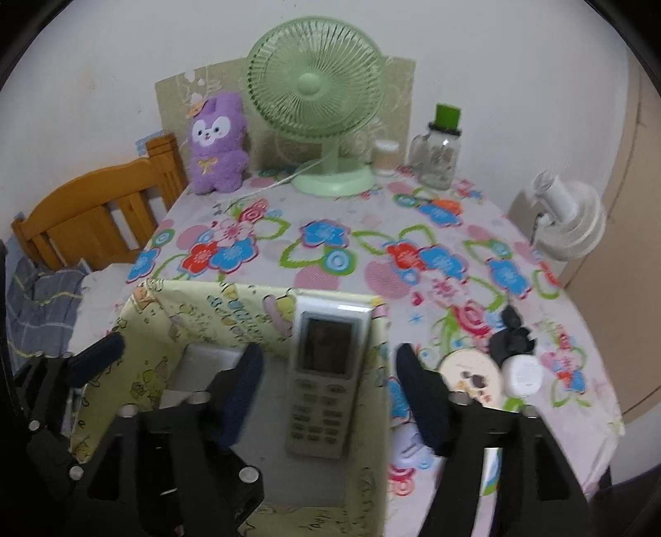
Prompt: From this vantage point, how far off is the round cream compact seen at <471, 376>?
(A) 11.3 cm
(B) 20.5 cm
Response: (B)

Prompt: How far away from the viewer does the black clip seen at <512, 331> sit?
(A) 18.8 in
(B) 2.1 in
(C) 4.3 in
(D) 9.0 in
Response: (D)

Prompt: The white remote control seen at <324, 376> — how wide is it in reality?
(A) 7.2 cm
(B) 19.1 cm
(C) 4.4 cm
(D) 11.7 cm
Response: (C)

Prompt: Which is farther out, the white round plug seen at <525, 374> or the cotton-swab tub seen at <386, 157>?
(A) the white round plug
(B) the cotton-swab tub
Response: (B)

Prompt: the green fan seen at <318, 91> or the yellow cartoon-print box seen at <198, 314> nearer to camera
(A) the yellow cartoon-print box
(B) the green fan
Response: (A)

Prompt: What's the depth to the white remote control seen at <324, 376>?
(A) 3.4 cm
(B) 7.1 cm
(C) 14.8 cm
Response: (C)

